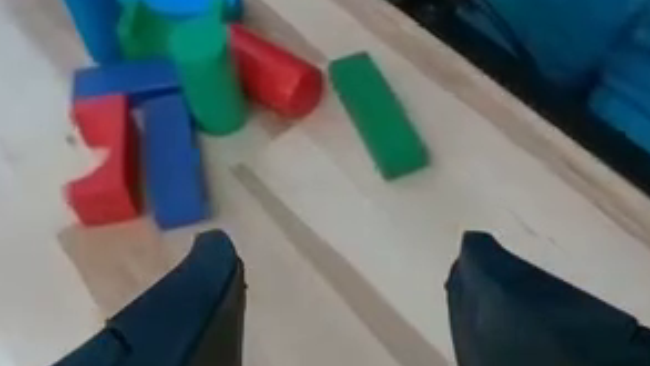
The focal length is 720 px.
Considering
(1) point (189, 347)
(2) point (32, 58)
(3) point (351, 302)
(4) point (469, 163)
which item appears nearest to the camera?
(1) point (189, 347)

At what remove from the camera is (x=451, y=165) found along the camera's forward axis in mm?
360

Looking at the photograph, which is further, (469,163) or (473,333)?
(469,163)

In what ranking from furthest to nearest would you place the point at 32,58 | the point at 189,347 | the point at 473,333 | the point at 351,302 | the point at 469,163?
the point at 32,58 > the point at 469,163 > the point at 351,302 > the point at 473,333 > the point at 189,347

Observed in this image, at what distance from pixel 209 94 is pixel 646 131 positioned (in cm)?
37.7

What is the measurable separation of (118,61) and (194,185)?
114 millimetres

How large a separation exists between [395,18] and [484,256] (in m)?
0.34

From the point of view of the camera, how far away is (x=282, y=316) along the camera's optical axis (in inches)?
12.67

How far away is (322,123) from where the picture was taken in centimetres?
38.1

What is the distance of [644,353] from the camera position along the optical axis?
2.80 inches

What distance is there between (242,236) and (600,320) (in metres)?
0.28

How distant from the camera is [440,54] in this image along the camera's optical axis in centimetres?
40.2

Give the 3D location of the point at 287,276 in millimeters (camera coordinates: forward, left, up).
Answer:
(332, 18, -42)

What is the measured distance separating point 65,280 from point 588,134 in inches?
10.44

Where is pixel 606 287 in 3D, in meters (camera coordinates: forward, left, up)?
(0.320, -0.121, -0.044)

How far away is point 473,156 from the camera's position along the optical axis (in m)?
0.36

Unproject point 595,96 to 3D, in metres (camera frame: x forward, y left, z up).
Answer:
(0.611, -0.224, 0.073)

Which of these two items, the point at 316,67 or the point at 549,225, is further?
the point at 316,67

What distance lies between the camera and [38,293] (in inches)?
13.19

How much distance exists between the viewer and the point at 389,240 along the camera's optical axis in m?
0.34

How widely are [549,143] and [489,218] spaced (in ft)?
0.18

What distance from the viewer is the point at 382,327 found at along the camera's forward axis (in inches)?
12.42

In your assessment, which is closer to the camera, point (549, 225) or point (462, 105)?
point (549, 225)
